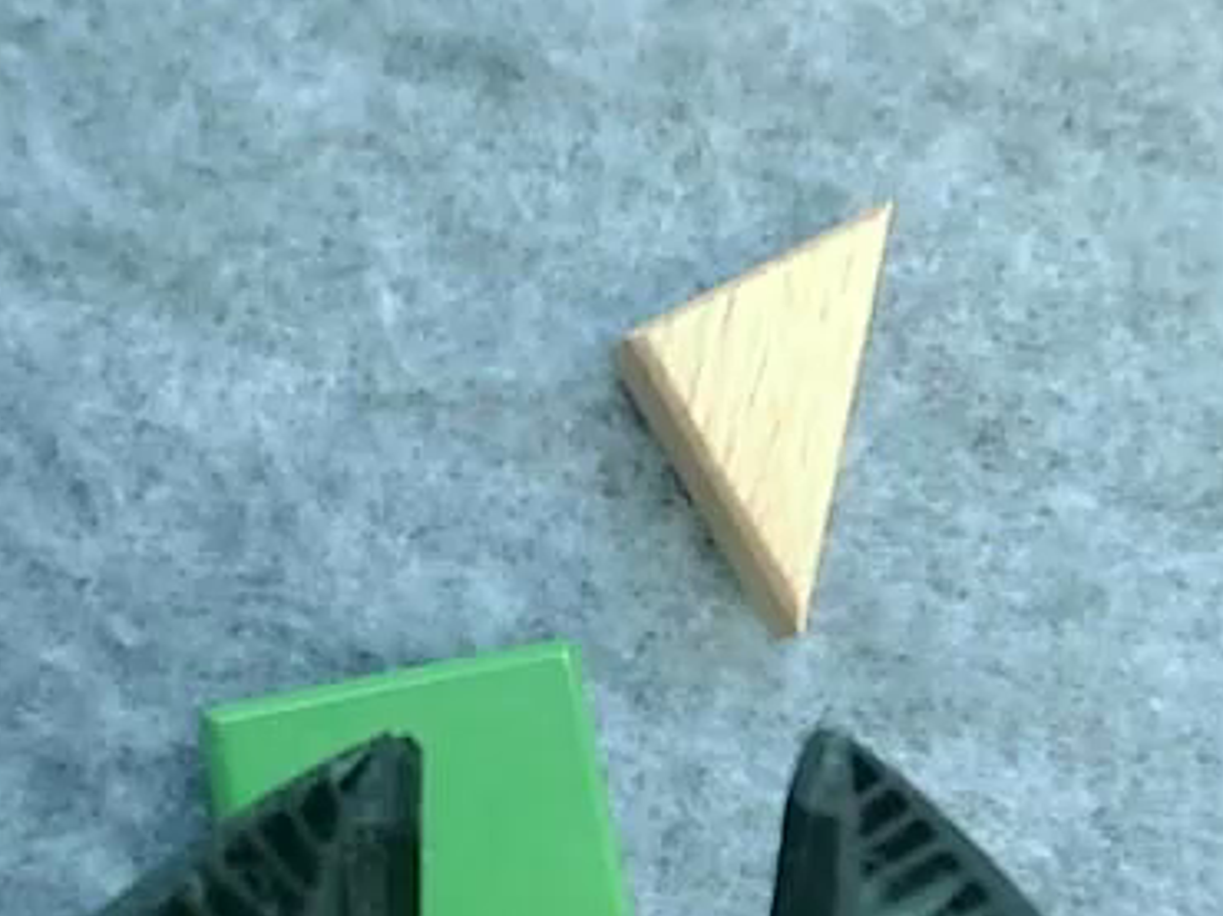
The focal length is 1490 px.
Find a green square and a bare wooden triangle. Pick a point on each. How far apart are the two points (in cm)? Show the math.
Green square: pixel (447, 858), depth ≈ 13.6 cm
Bare wooden triangle: pixel (771, 398), depth ≈ 15.0 cm
Gap in the image plane ≈ 5.4 cm
Depth gap = 15.0 - 13.6 = 1.4 cm
Distance = √(gap in the image plane² + depth gap²) = √(5.4² + 1.4²) = 5.6 cm
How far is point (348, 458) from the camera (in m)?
0.150
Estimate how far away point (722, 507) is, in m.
0.150
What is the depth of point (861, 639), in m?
0.158
